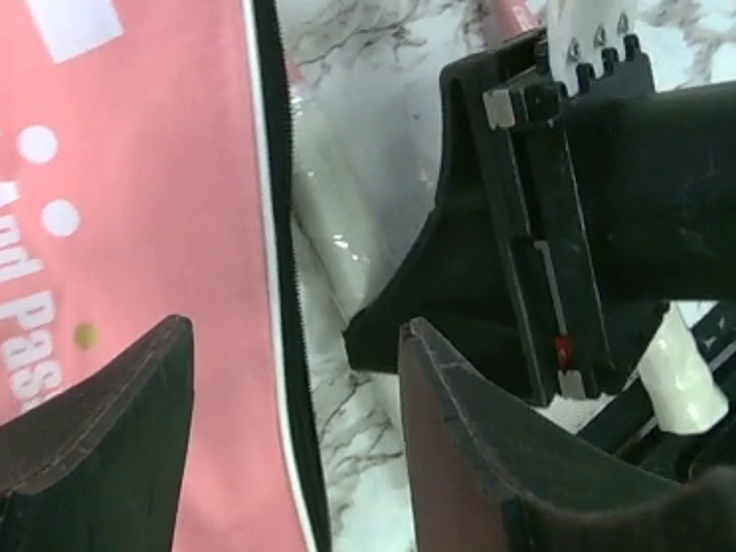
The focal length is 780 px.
The z-distance from the camera to the surface at (109, 507) is 9.3 cm.
The z-distance from the camera to the surface at (181, 151) is 23.0 cm.
The z-distance from the camera to the surface at (184, 196) is 23.2 cm.
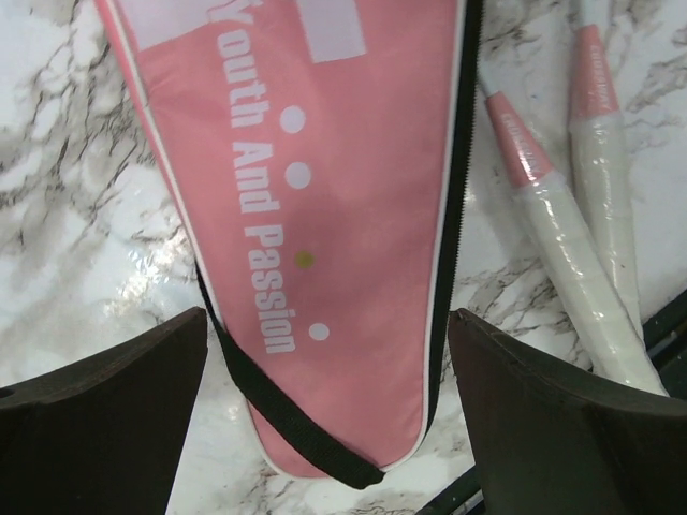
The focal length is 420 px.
The z-distance from the camera to the surface at (421, 185) is 19.3 cm.
The z-distance from the camera to the surface at (624, 185) is 22.2 cm.
The z-distance from the camera to the surface at (25, 143) is 21.0 cm.
